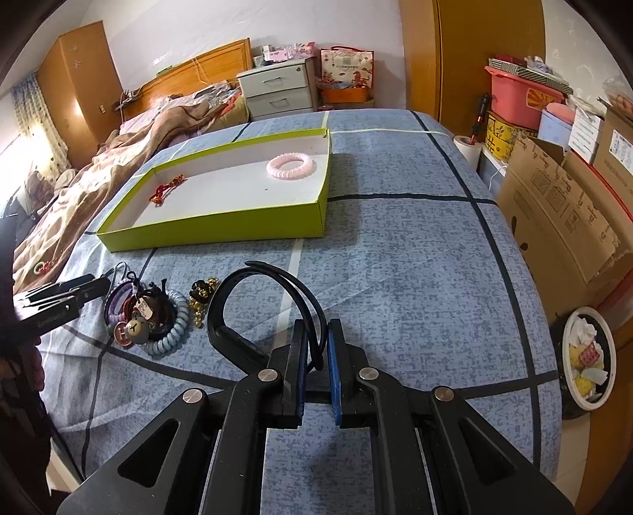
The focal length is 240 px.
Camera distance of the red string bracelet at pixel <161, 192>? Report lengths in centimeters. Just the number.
27.3
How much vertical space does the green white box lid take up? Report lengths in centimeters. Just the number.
3.2
